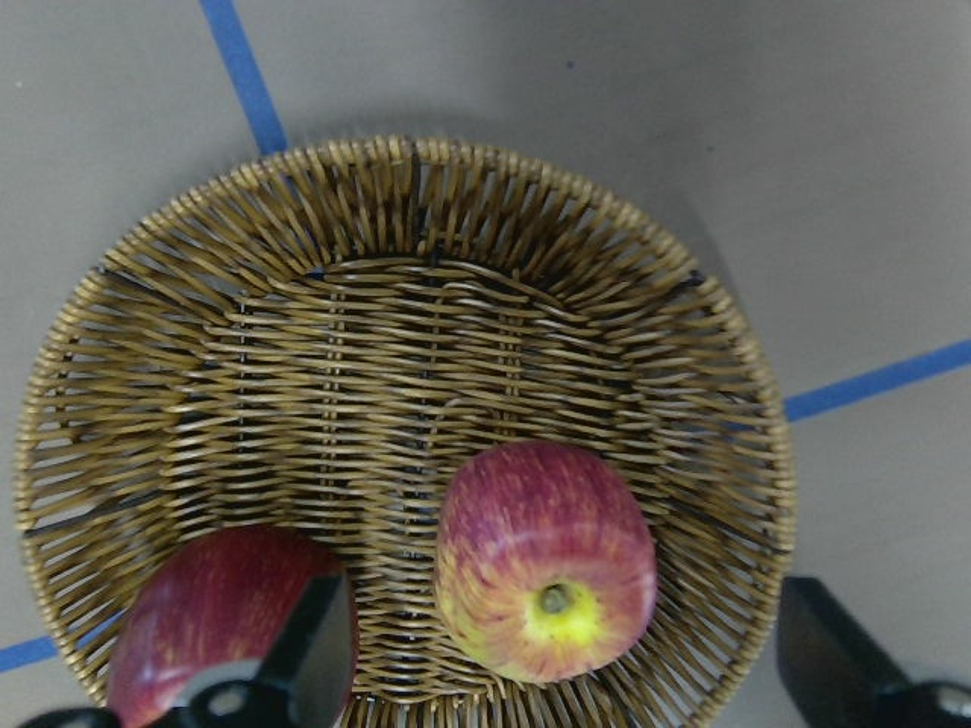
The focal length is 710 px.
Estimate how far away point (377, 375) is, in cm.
26.2
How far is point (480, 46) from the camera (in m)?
0.24
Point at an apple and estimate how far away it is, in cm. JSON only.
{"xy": [543, 549], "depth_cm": 21.4}
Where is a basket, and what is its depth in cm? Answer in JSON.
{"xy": [345, 317], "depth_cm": 25.5}
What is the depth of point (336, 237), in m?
0.24
